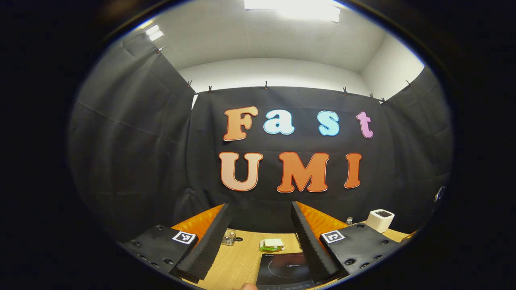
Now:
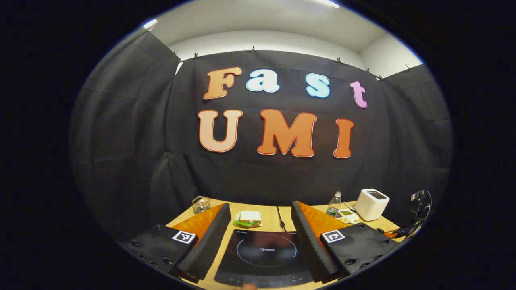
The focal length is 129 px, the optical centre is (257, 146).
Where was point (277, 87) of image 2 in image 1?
[292, 128]
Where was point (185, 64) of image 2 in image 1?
[200, 97]
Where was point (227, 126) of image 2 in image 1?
[248, 168]
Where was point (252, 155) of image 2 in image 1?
[273, 193]
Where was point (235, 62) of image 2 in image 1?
[250, 99]
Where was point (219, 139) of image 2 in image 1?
[241, 180]
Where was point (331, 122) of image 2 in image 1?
[342, 158]
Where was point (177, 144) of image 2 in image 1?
[198, 181]
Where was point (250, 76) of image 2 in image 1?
[267, 117]
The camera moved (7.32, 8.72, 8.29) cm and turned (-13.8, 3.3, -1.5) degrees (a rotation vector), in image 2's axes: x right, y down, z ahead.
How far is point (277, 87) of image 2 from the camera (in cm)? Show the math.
In image 1: (292, 128)
Lens distortion: too large to triangulate
Depth ~ 71.4 cm
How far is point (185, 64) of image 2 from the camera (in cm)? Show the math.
In image 1: (200, 97)
Lens distortion: too large to triangulate
Depth ~ 74.1 cm
